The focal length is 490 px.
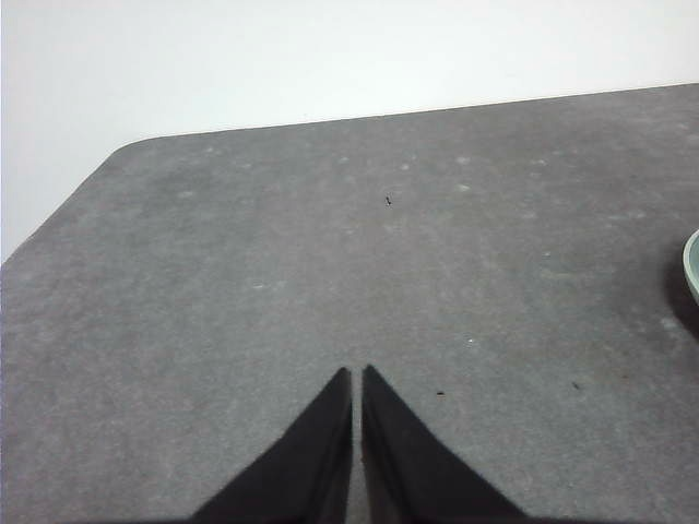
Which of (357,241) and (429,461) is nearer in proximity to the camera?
(429,461)

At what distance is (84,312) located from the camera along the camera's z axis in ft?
1.182

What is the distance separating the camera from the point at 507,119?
652 mm

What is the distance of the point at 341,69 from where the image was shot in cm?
66.6

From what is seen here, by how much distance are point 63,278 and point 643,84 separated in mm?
765

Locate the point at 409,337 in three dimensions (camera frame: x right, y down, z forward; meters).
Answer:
(0.032, 0.047, 0.312)

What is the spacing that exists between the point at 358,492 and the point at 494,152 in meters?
0.432

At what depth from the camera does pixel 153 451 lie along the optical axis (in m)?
0.254

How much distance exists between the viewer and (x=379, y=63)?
2.183 ft

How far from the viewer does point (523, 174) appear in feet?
1.656

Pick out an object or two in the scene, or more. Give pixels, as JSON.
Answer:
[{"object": "green plate", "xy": [694, 268]}]

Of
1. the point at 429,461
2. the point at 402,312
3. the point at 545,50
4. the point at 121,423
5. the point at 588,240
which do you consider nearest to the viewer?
the point at 429,461

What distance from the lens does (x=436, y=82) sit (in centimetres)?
68.5

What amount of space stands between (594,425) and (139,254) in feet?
1.196

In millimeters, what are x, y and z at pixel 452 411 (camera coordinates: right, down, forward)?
(50, 78, 261)

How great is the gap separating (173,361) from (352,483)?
0.143 m

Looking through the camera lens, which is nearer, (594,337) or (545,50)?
(594,337)

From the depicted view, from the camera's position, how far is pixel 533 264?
0.369 metres
